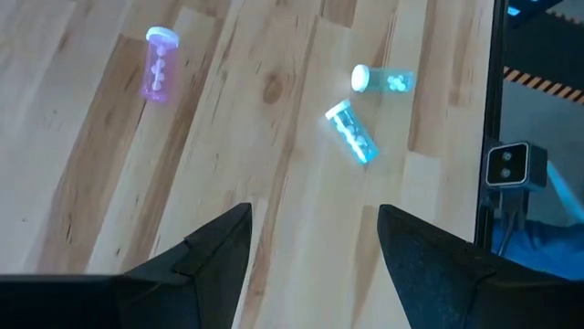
If the picture were mirrored horizontally, on which side of the white cap @ (359, 78) would the pink medicine bottle @ (162, 39) show up, left or right? -> right
If a vertical crop line were drawn between the pink medicine bottle @ (162, 39) and the white cap @ (359, 78), which side, right or left, should you keep to retain the pink medicine bottle @ (162, 39)? -> left
